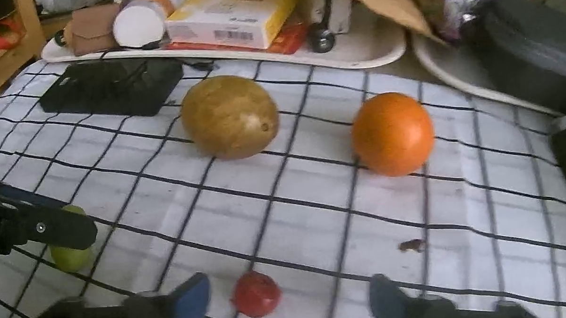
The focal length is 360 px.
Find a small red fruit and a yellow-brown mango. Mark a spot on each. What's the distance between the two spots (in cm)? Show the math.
Small red fruit: at (257, 294), depth ≈ 16.3 cm
Yellow-brown mango: at (229, 117), depth ≈ 20.1 cm
Difference in the image plane ≈ 9.4 cm
Depth difference = 20.1 - 16.3 = 3.8 cm
Distance = √(difference in the image plane² + depth difference²) = √(9.4² + 3.8²) = 10.1 cm
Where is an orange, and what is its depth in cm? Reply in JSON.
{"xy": [392, 134], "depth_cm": 19.3}
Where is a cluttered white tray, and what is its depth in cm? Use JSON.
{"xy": [370, 53], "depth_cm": 30.1}
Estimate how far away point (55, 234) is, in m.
0.135
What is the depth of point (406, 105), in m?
0.194
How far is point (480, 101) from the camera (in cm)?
26.7
